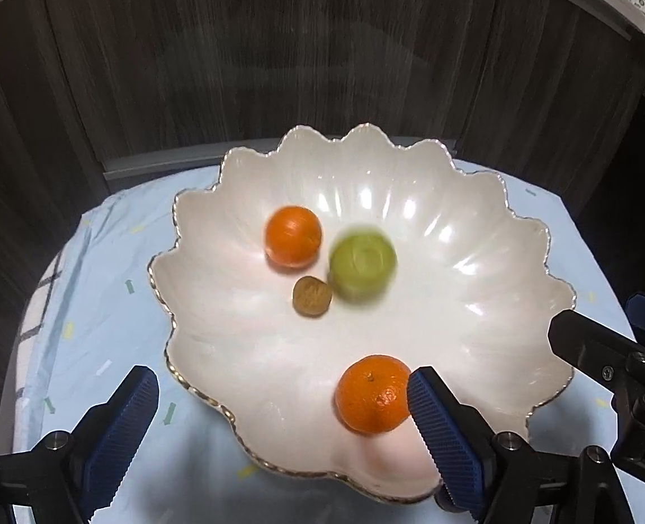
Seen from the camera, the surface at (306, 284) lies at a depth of 23 centimetres.
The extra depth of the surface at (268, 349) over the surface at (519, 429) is 7 centimetres.
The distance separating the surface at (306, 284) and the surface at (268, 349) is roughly 5 centimetres.
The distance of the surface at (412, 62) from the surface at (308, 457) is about 48 centimetres.
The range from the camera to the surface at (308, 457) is 15 centimetres.
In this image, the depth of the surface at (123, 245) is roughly 27 centimetres.
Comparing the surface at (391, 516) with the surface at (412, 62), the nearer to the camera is the surface at (391, 516).
